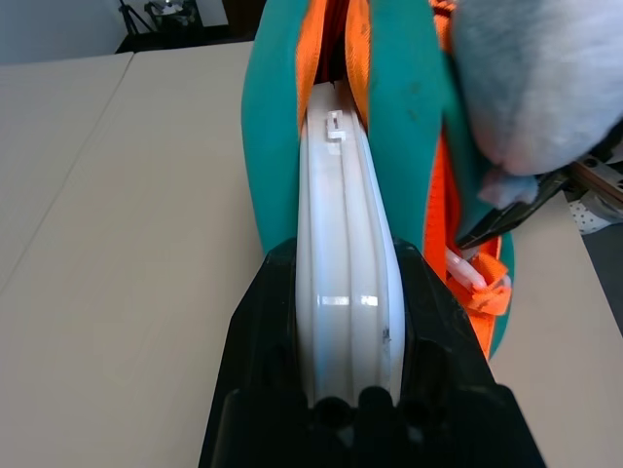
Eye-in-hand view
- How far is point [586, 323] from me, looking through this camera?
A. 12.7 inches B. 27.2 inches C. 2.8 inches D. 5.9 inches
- A
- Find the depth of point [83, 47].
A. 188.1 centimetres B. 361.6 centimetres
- A
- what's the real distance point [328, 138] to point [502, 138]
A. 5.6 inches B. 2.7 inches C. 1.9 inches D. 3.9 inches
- B
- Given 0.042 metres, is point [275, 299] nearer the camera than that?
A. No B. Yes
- A
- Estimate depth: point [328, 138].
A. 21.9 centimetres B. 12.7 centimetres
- B
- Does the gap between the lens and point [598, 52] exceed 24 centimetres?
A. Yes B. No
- B
